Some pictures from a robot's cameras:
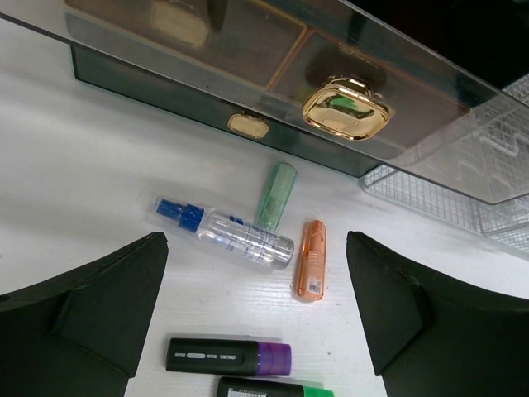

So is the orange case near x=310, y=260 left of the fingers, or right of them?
right

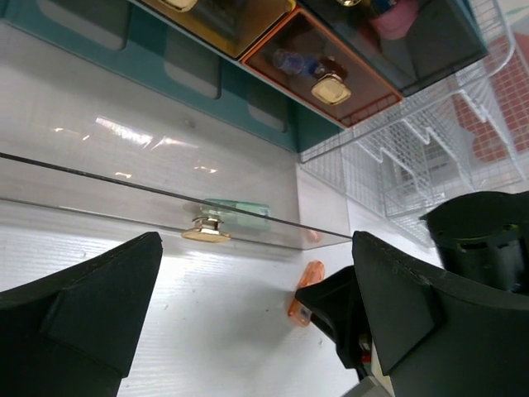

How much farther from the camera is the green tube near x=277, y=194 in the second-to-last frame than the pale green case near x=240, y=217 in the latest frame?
8 cm

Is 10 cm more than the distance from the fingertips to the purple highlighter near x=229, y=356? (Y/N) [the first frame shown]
N

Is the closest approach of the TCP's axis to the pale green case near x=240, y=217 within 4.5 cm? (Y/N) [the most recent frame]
N

